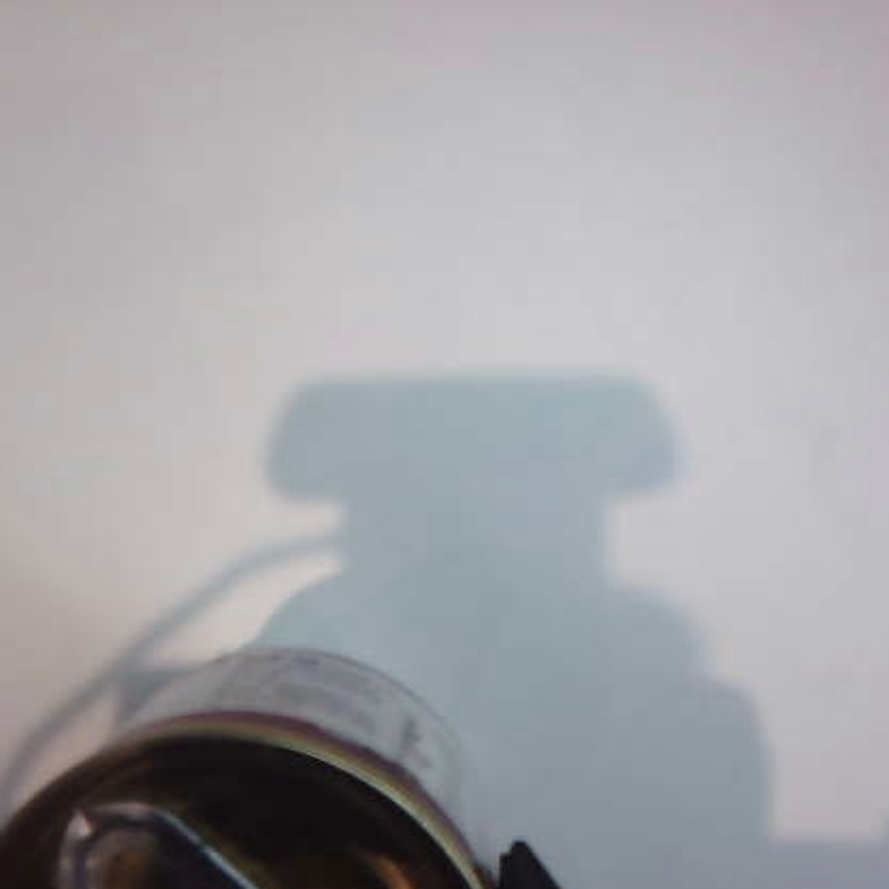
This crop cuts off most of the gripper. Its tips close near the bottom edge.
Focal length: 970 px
### gap between jaw tips and the can? Give it in centimetres. Roughly is fine.
1 cm

